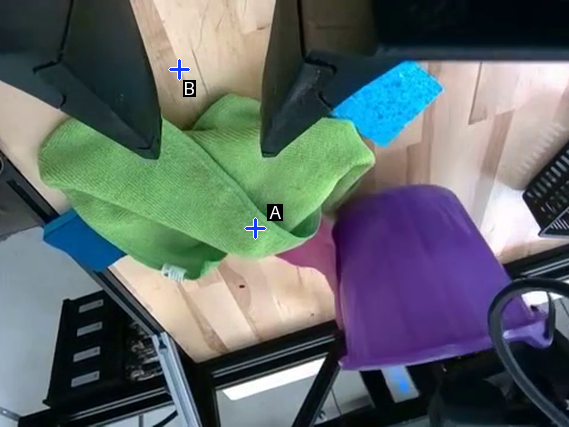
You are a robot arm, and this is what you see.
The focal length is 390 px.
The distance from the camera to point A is 28cm.
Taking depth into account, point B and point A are 12cm apart.
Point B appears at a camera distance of 25cm.
